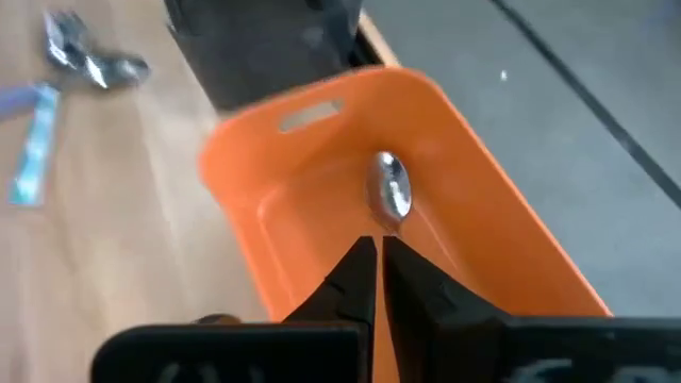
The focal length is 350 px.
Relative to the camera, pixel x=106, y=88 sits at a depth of 1 foot.
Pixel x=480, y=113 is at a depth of 5 feet.
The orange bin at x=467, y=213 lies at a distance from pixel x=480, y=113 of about 4 feet.
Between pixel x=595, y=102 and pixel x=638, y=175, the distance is 1 foot.
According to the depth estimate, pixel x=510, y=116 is 5 feet from the camera.
